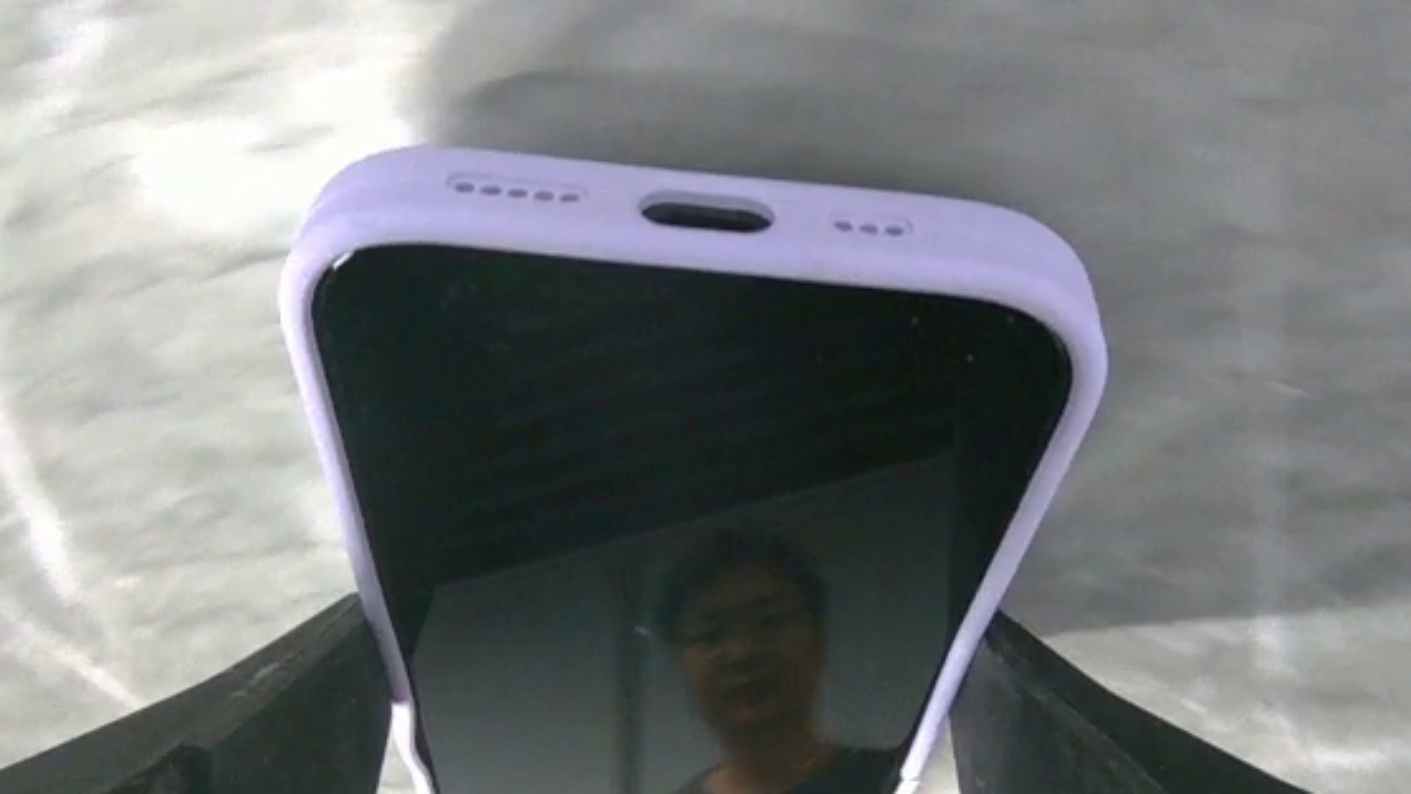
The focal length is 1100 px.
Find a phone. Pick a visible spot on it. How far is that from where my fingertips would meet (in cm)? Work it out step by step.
Where the fingertips would meet: pixel (672, 619), depth ≈ 14.9 cm
Phone: pixel (699, 398), depth ≈ 10.6 cm
Ahead = object depth - fingertip depth = 10.6 - 14.9 = -4.3 cm
Right of the fingertips ≈ 0.4 cm
Down from the fingertips ≈ -2.7 cm
Total distance = sqrt(ahead^2 + right^2 + down^2) = sqrt((-4.3)^2 + 0.4^2 + (-2.7)^2) = 5.1 cm
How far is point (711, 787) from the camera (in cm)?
15.5
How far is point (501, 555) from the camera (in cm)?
12.3
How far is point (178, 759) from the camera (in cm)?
8.8
